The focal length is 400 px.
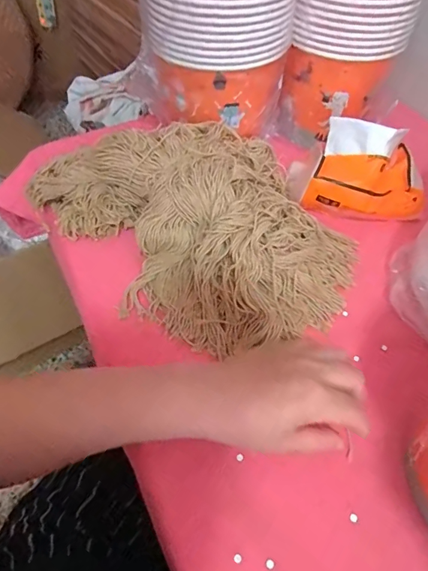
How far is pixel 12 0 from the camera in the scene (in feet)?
5.036

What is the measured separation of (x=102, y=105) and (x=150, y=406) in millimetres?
934

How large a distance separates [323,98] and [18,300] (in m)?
0.764

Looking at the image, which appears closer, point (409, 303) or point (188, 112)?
point (409, 303)

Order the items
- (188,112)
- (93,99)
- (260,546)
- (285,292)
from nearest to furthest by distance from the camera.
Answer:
(260,546) → (285,292) → (188,112) → (93,99)

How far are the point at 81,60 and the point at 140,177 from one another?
1.775 m

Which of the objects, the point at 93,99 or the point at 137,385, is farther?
the point at 93,99

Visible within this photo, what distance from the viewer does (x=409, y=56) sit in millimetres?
674

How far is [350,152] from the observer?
44.8 centimetres

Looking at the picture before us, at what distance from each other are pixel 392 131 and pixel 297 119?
0.177 meters

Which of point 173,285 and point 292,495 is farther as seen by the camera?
point 173,285

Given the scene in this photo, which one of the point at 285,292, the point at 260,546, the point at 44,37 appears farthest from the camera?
the point at 44,37

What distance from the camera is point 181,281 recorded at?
40.0 centimetres

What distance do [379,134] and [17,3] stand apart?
5.723ft

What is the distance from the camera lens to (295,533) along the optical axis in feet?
0.949

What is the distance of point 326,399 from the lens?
26.7 cm

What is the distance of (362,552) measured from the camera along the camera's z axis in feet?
0.934

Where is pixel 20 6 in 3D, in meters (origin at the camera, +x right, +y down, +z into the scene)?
(-0.760, -1.097, 1.569)

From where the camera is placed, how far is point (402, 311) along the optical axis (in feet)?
1.318

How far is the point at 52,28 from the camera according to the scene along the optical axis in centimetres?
165.3

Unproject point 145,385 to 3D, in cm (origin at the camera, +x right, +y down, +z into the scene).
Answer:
(-5.0, 7.4, 29.4)

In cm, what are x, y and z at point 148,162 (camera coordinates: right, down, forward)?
(-6.9, -12.8, 41.8)

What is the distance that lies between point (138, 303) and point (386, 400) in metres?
0.247
